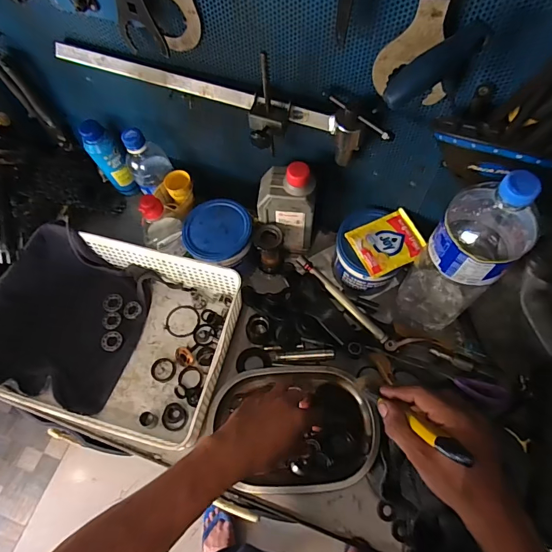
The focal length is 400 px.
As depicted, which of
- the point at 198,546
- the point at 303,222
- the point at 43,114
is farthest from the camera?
the point at 198,546

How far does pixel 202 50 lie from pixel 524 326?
1.594 feet

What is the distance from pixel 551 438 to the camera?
483 millimetres

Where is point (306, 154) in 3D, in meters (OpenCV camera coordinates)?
(0.041, -0.166, 0.548)

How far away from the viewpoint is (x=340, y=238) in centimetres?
57.4

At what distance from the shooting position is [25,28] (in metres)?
0.508

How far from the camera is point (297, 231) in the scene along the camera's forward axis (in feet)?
2.015

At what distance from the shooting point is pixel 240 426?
17.74 inches

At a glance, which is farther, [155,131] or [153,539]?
[155,131]

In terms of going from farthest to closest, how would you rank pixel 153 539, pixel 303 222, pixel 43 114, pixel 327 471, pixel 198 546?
pixel 198 546 → pixel 43 114 → pixel 303 222 → pixel 327 471 → pixel 153 539

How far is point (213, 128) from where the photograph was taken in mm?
564

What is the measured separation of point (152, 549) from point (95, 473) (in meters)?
1.237

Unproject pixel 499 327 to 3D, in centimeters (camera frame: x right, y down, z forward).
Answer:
(28.1, 6.4, 50.6)

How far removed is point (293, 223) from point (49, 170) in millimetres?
435

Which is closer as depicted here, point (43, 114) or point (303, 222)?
point (303, 222)

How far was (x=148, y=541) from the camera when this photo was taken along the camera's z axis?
0.356 meters

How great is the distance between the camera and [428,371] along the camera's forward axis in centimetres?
57.7

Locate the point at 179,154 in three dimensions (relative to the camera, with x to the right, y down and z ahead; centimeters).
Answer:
(-15.3, -19.4, 64.2)

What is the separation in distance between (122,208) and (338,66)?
457 mm

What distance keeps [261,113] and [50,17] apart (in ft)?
0.952

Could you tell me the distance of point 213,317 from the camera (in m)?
0.606

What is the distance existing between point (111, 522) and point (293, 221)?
41.0 cm
